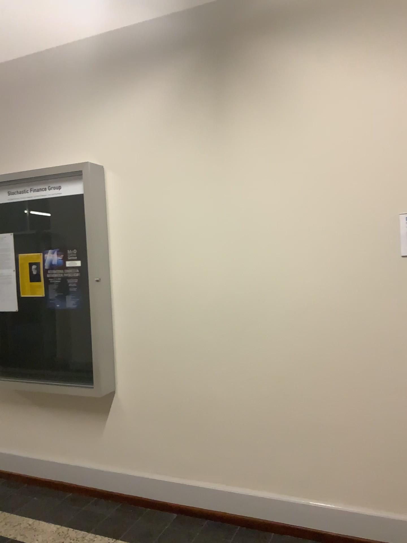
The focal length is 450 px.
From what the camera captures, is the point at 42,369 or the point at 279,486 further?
the point at 42,369

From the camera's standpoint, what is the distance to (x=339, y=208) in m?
2.39

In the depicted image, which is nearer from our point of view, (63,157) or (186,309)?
(186,309)

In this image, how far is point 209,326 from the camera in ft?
8.87

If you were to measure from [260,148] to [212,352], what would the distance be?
1218 millimetres

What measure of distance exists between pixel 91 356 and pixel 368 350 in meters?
1.71

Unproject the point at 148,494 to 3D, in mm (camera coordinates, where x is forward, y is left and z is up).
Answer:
(2879, 345, -1454)

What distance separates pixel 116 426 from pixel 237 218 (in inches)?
62.6

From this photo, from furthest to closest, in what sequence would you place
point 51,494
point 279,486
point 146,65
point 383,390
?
point 51,494 > point 146,65 > point 279,486 > point 383,390

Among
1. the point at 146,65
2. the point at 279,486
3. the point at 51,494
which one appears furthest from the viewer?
the point at 51,494

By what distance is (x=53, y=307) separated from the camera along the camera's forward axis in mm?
3096

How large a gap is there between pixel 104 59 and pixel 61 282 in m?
1.49

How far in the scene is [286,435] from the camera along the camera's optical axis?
2.55 metres

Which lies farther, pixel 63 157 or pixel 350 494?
pixel 63 157

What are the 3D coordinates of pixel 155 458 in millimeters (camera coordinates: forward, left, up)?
(2893, 306, -1231)

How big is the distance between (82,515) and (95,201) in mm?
1953

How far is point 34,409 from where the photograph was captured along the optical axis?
3.29 m

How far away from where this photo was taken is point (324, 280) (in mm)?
2432

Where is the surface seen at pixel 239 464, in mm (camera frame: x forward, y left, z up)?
(2664, -218, -1171)

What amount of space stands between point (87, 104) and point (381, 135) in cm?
187

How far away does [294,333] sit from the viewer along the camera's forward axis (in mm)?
2504

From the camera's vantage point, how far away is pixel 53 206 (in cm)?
305

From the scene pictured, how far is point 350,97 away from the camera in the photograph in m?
2.34
